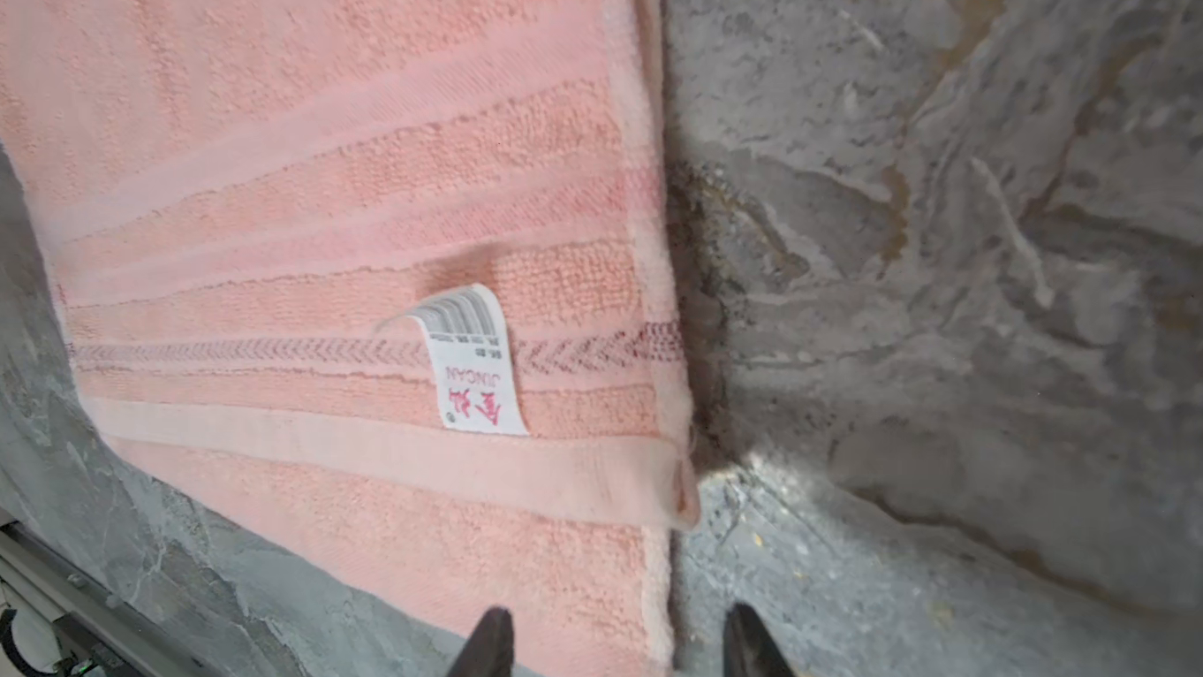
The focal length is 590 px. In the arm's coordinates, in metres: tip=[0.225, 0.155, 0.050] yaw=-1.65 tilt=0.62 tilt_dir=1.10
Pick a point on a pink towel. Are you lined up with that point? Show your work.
Pink towel: at (300, 4)
Going straight down, the gripper lands at: (706, 523)
Gap right in the image ≈ -0.094 m
Gap up in the image ≈ 0.101 m
Image right, in the arm's axes = (cos(yaw), sin(yaw)) = (cos(-1.65), sin(-1.65)) = (-0.079, -0.997)
Image up, in the arm's axes = (-sin(yaw), cos(yaw)) = (0.997, -0.079)
Move = gap right * image right + gap up * image up = -0.094 * (-0.079, -0.997) + 0.101 * (0.997, -0.079) = (0.108, 0.086) m
Goal = tip + move = (0.225, 0.155) + (0.108, 0.086) = (0.333, 0.241) m
Distance to move = sqrt(0.108^2 + 0.086^2) = 0.138 m
Lined up (within 0.02 m)? 0.138 >= 0.02, so no
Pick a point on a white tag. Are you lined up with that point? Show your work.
White tag: at (459, 317)
Going straight down, the gripper lands at: (706, 523)
Gap right in the image ≈ -0.055 m
Gap up in the image ≈ 0.037 m
Image right, in the arm's axes = (cos(yaw), sin(yaw)) = (cos(-1.65), sin(-1.65)) = (-0.079, -0.997)
Image up, in the arm's axes = (-sin(yaw), cos(yaw)) = (0.997, -0.079)
Move = gap right * image right + gap up * image up = -0.055 * (-0.079, -0.997) + 0.037 * (0.997, -0.079) = (0.041, 0.052) m
Goal = tip + move = (0.225, 0.155) + (0.041, 0.052) = (0.266, 0.207) m
Distance to move = sqrt(0.041^2 + 0.052^2) = 0.066 m
Lined up (within 0.02 m)? 0.066 >= 0.02, so no
